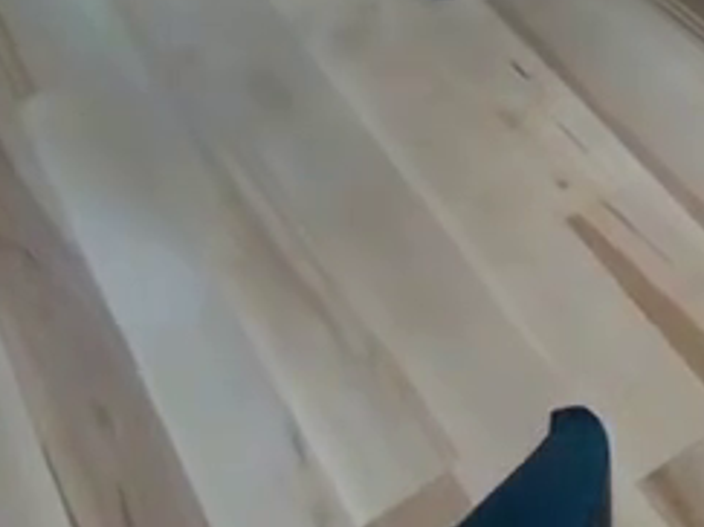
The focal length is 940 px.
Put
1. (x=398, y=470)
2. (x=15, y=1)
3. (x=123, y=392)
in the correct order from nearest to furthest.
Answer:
(x=398, y=470) → (x=123, y=392) → (x=15, y=1)

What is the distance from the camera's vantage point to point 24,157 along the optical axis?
497 millimetres

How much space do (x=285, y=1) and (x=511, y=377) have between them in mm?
258

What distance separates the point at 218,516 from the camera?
36.1cm

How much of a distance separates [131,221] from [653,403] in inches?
9.81

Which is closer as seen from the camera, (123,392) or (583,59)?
(123,392)

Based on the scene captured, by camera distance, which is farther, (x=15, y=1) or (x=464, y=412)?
(x=15, y=1)

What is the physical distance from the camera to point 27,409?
41.3 cm

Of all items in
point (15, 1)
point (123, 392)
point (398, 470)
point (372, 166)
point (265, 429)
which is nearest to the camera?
point (398, 470)

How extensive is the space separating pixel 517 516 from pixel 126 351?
356mm

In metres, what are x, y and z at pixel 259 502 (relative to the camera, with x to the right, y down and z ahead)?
(-0.032, 0.088, 0.359)

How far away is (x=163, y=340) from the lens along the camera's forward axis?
0.413 meters

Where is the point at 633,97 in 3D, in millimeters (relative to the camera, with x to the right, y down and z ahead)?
(128, -77, 416)

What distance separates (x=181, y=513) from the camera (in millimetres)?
366

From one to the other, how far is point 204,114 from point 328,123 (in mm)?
64

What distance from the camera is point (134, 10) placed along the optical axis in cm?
54.2

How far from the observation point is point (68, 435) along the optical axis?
1.312 feet

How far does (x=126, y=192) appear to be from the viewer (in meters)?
0.467

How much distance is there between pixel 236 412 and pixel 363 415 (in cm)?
5.1

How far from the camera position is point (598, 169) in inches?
15.71

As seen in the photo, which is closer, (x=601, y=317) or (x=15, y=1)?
(x=601, y=317)

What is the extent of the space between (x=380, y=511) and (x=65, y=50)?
317 millimetres

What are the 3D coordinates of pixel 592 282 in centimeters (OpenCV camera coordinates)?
(9.7, 0.7, 36.8)
